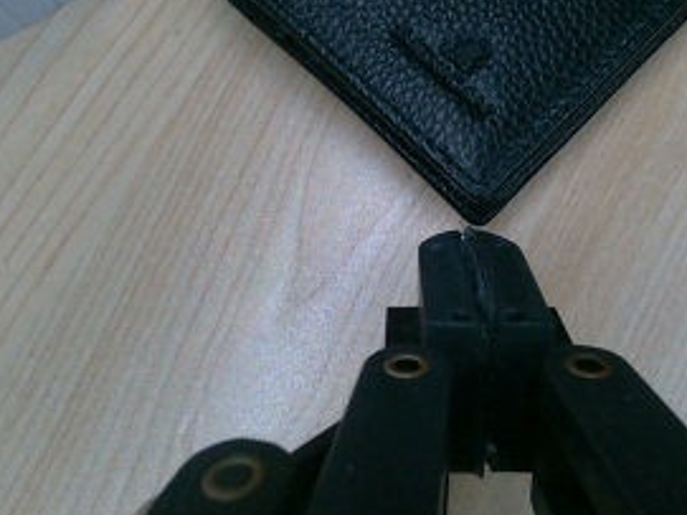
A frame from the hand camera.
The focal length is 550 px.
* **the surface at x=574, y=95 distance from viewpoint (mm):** 114
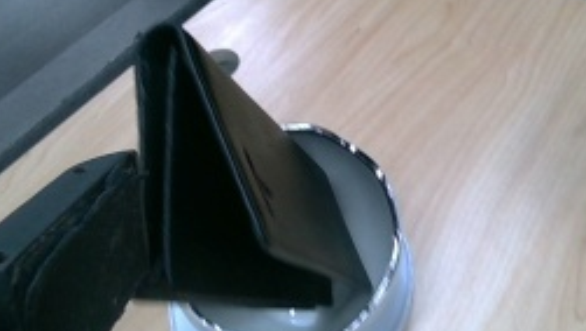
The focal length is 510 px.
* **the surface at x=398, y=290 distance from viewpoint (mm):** 326
